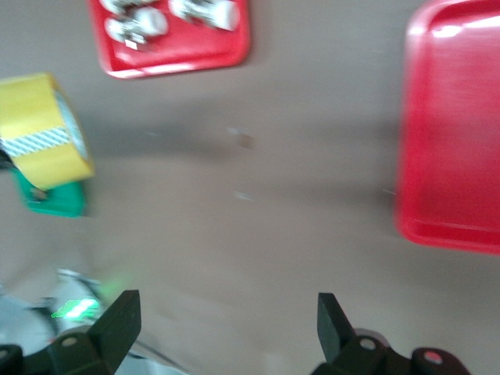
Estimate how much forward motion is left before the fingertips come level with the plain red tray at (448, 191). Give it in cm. 27.9 cm.
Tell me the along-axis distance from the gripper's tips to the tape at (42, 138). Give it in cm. 19.2 cm.
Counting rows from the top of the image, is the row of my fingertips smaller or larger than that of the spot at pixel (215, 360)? Smaller.
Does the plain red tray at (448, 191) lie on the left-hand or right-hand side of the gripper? Right.
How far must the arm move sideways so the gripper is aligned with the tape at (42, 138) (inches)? 8.9 in to the left.
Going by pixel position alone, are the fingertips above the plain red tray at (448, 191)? No.
